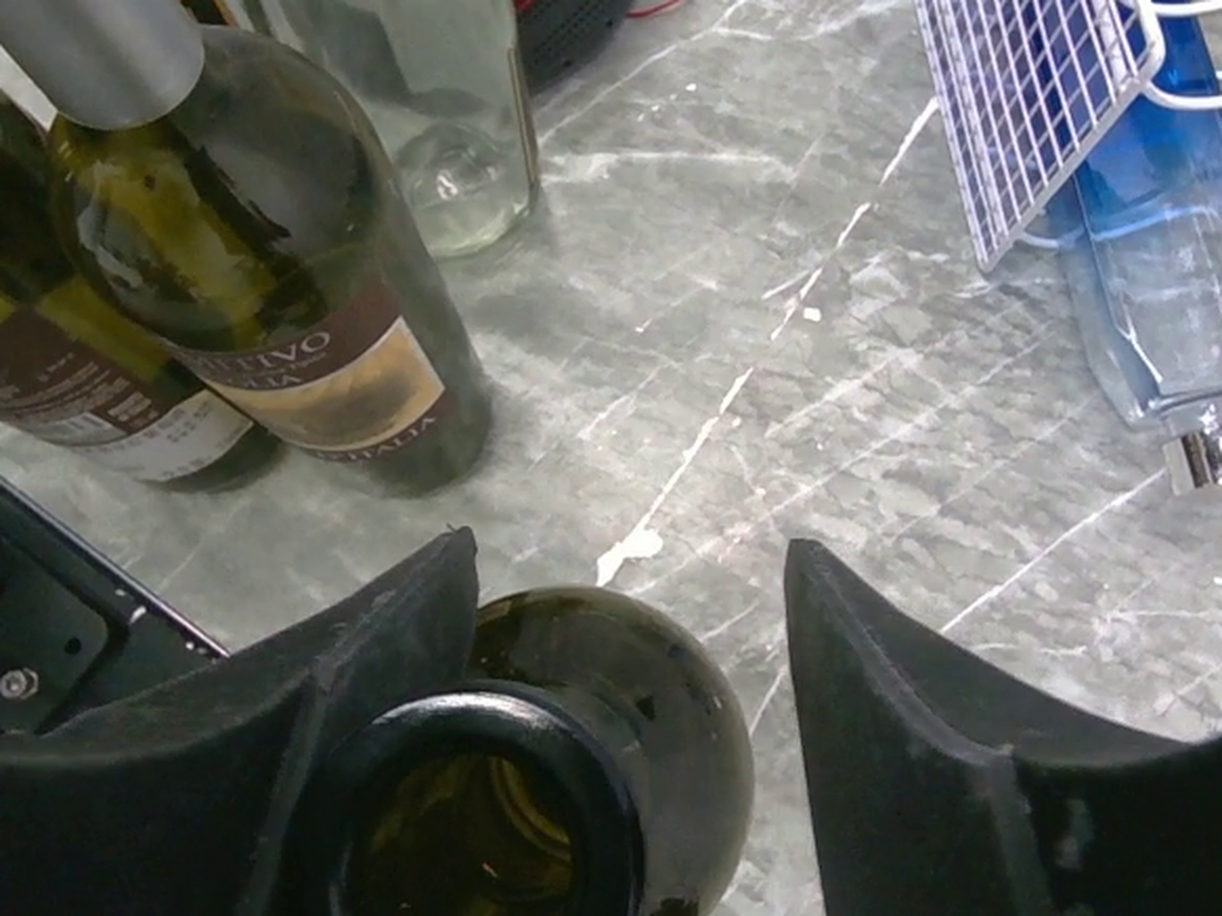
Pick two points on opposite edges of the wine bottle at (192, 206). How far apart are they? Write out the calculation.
Physical size ≈ 6.9 cm
Opposite edges: (80, 265), (364, 117)
Apparent size = sqrt((364 - 80)^2 + (265 - 117)^2) = 320 px
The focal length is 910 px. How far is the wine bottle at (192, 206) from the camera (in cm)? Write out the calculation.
Distance from the camera = focal length * physical size / apparent size = 910 * 6.9 / 320 = 19.6 cm
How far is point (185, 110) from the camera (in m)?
0.171
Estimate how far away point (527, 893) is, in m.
0.088
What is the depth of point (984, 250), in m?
0.408
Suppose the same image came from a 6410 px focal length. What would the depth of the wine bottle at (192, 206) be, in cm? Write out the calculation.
Distance from the camera = focal length * physical size / apparent size = 6410 * 6.9 / 320 = 138.2 cm
